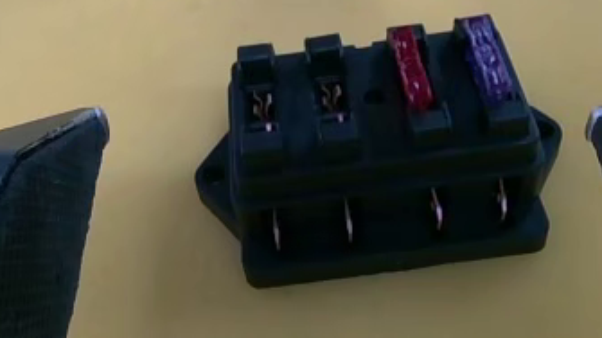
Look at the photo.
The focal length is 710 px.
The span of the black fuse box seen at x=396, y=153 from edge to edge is 4.7 centimeters.
